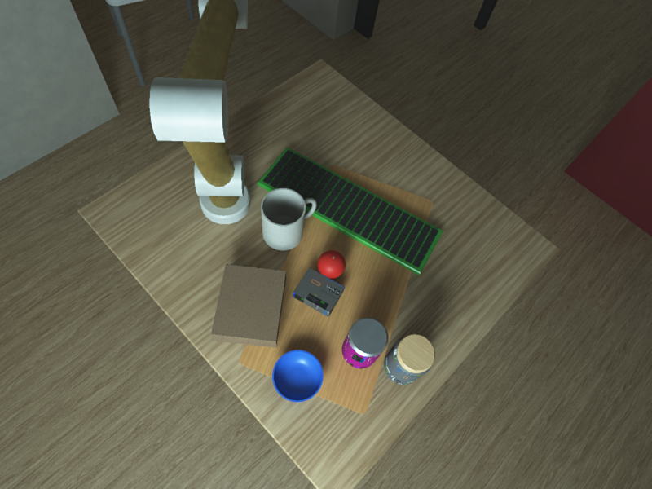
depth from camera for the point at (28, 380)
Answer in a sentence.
The distance between the lens and the point at (28, 380) is 1605 mm.
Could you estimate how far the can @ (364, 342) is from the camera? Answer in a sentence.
The camera sees the can @ (364, 342) at a depth of 834 mm.
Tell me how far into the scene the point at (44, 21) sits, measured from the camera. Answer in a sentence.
The point at (44, 21) appears at a camera distance of 1633 mm.
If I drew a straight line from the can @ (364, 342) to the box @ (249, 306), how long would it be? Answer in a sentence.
Between the can @ (364, 342) and the box @ (249, 306), the distance is 242 mm.
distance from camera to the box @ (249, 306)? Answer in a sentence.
From the lens, the box @ (249, 306) is about 913 mm away.
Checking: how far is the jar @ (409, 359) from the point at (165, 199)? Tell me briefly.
Straight-line distance, the jar @ (409, 359) to the point at (165, 199): 650 mm.
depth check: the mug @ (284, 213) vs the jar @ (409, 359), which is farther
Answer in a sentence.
Of the mug @ (284, 213) and the jar @ (409, 359), the more distant from the viewpoint is the mug.
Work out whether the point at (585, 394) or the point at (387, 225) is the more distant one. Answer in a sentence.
For the point at (585, 394) versus the point at (387, 225), the deeper object is the point at (585, 394).
